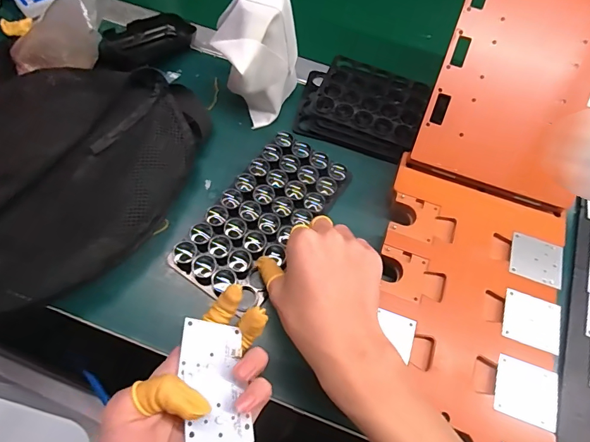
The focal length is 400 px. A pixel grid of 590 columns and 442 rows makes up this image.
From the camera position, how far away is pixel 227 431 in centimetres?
25.9

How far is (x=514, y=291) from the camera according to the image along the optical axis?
364 millimetres

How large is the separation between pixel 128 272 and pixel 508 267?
0.355 metres

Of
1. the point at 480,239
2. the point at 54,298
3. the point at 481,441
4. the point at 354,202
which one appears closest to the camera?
the point at 481,441

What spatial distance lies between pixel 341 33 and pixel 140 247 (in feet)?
2.493

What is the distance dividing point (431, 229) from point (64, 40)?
1.474 ft

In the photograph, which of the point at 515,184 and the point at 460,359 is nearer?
the point at 460,359

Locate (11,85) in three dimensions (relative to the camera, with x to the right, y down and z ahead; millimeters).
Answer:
(-286, -137, 396)

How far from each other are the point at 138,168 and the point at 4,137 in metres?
0.125

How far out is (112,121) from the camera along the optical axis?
0.406 metres

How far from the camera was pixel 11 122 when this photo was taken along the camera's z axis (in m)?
0.380

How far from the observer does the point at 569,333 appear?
0.386 meters

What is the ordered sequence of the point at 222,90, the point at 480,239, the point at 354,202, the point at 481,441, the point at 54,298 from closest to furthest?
the point at 481,441 → the point at 54,298 → the point at 480,239 → the point at 354,202 → the point at 222,90

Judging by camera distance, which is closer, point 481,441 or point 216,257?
point 481,441

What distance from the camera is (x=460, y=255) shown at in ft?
1.245

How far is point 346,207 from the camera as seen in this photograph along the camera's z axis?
439mm

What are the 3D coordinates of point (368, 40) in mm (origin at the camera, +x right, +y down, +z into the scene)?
(171, -420, 920)

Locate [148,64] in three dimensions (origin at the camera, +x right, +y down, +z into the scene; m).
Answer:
(-0.181, -0.195, 0.489)

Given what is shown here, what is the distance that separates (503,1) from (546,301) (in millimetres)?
289

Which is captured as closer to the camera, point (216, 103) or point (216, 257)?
point (216, 257)

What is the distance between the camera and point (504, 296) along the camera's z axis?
365 millimetres

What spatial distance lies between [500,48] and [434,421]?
0.344 metres

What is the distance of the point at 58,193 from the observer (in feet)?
1.241
